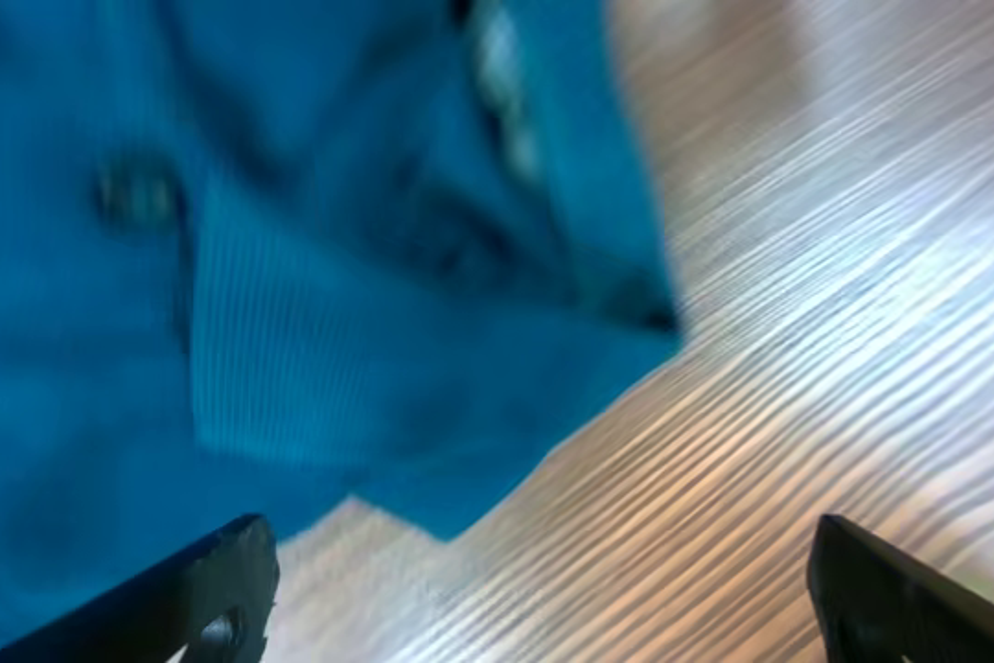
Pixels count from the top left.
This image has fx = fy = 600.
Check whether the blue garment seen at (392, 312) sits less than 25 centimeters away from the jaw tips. yes
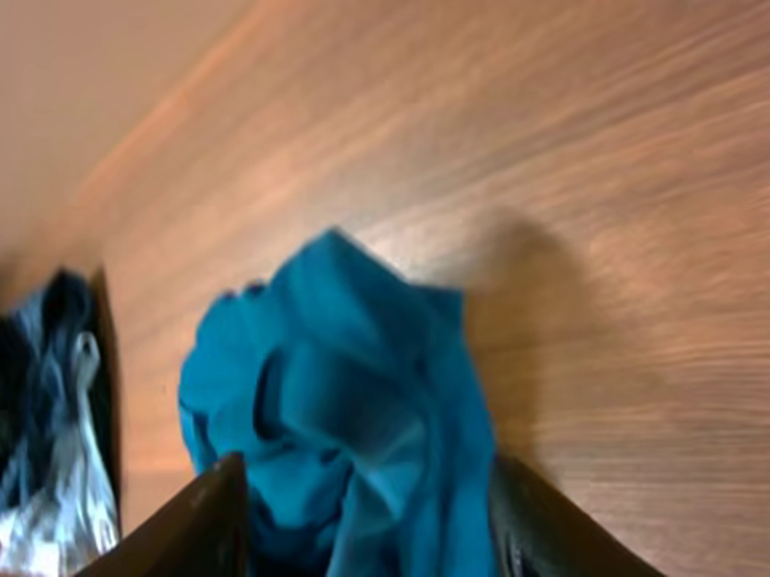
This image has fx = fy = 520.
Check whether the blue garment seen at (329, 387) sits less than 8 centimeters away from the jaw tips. no
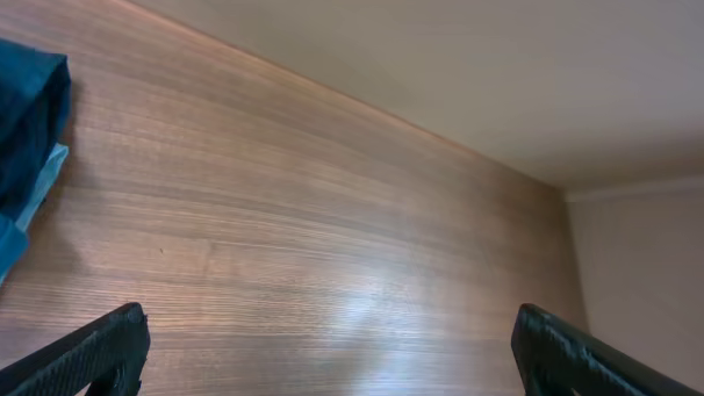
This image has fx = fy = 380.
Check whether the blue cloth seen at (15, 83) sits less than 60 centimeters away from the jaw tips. yes
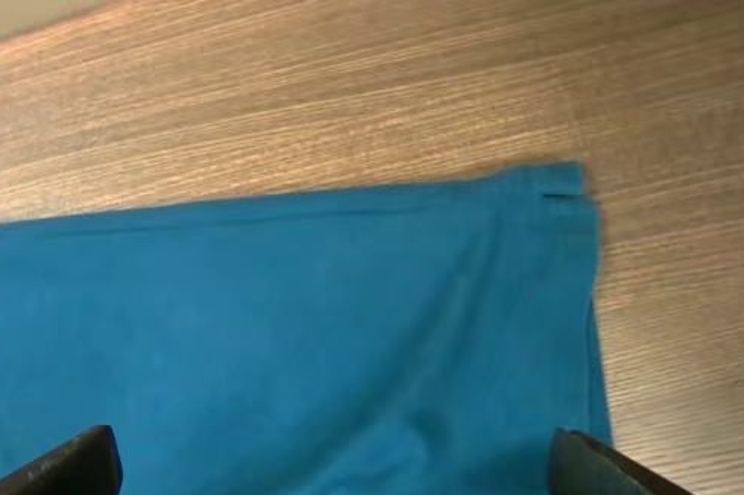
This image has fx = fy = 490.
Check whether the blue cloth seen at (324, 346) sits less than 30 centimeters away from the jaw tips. yes
